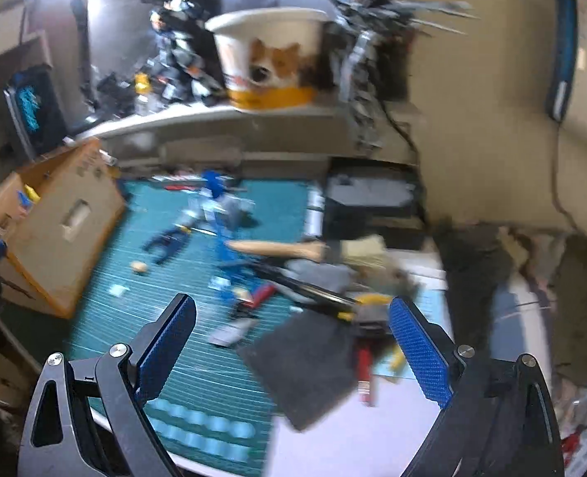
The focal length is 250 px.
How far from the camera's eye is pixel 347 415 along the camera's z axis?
0.621 feet

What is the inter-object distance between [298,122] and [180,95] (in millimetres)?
250

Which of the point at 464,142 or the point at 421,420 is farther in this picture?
the point at 464,142

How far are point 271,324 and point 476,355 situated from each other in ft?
0.728

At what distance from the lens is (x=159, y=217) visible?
1.296 feet

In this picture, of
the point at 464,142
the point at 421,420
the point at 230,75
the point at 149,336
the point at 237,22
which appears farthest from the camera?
the point at 464,142

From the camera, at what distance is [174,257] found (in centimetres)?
33.0

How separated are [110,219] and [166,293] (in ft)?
0.717

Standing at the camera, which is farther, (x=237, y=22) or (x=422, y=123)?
(x=422, y=123)

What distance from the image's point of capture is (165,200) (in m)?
0.429

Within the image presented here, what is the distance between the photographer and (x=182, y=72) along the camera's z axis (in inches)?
14.78

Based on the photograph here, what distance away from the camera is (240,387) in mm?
211

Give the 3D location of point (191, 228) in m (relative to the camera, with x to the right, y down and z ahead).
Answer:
(-0.156, -0.015, 0.370)

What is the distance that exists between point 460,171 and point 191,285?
0.635 metres

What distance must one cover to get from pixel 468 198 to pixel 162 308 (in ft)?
2.401

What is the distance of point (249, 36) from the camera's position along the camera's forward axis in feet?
0.768

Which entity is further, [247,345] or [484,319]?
[484,319]

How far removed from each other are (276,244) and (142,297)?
0.190 metres

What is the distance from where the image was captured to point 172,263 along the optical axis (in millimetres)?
324

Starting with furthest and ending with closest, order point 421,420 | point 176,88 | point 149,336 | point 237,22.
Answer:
point 176,88, point 237,22, point 421,420, point 149,336

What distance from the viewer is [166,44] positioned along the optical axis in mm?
305

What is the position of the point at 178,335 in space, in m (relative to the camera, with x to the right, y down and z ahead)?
(-0.045, 0.039, 0.088)

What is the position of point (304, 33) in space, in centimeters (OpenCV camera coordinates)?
(1.4, -25.5, 24.3)
